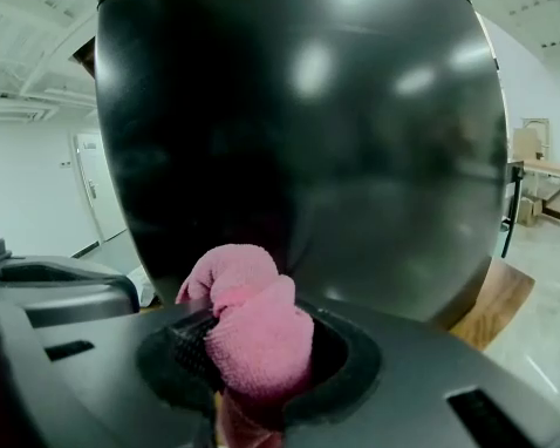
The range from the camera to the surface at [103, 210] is 8 ft.
